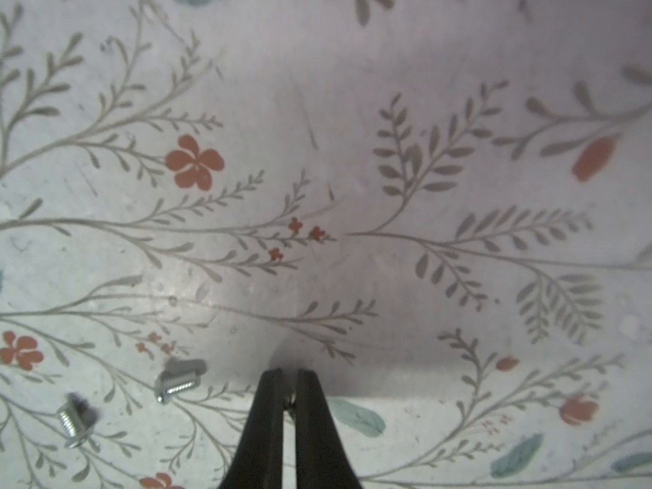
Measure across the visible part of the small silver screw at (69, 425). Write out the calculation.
True size: about 1.4 cm
Opposite edges: (58, 411), (83, 442)
Size in pixels = sqrt((83 - 58)^2 + (442 - 411)^2) = 40 px
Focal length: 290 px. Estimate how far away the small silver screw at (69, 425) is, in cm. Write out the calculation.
Depth = focal length * true size / size in pixels = 290 * 1.4 / 40 = 10.2 cm
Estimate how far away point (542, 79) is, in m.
0.069
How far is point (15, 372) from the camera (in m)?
0.102
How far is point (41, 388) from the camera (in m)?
0.103
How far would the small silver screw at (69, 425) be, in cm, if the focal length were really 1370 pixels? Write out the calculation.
Depth = focal length * true size / size in pixels = 1370 * 1.4 / 40 = 47.9 cm
